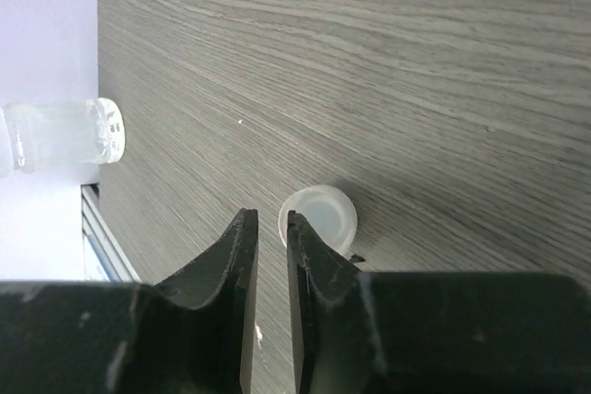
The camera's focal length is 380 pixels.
Is the small white cap at (325, 206) located on the left relative to the gripper in this image? Write 1 for yes and 0 for no.
=> 0
How far does the arm still need to advance before the fingertips are even with the bottle at (28, 137) (m)?
=> 0.145 metres.
The small white cap at (325, 206): how far in front of the fingers, along the direction the hand points (m)?
=> 0.012 metres.
